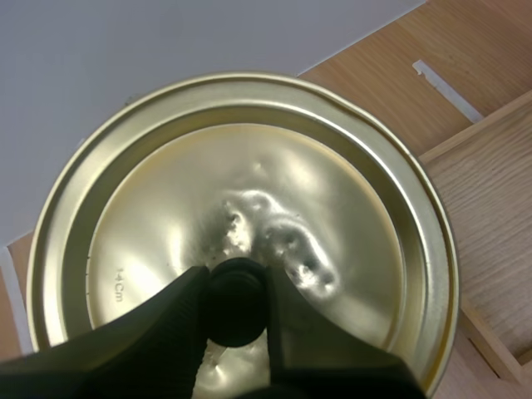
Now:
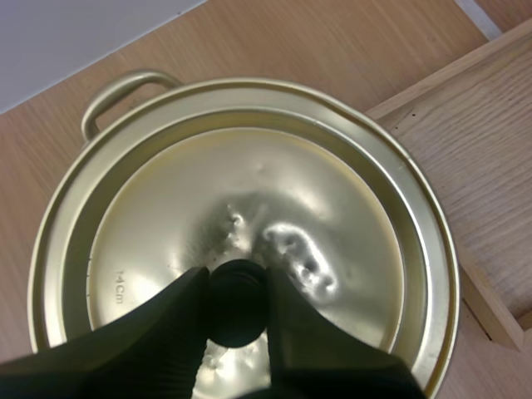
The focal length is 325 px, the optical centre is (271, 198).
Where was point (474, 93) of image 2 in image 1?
[462, 165]
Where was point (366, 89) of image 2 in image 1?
hidden
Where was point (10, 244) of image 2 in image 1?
hidden
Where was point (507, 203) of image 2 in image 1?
[499, 254]
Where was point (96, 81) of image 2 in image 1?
hidden
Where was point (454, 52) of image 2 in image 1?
[445, 133]
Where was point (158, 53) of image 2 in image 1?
hidden
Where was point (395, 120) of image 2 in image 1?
hidden
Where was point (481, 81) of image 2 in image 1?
[468, 156]
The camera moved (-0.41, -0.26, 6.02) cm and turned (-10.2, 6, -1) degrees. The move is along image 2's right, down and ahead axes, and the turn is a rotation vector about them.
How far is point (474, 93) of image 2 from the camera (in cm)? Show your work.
Same point in image 1: (462, 165)
Lens distortion: small
Without the rotation = (462, 165) rotated by (10.2, -6, 1) degrees = (425, 111)
Disparity in x = 425 - 474 = -49 px
Pixels from centre = 425 - 271 = 154 px
Depth = (focal length * move right - pixels from centre * move ahead) / disparity = (325 * (-0.41) - 154 * 6.02) / (-49) = (-133.25 - 927.08) / (-49) = -1060.33 / (-49) = 21.6 cm
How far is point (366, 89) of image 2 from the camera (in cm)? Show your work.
Same point in image 1: hidden, so can't triangulate
Estimated depth ≈ 23.2 cm
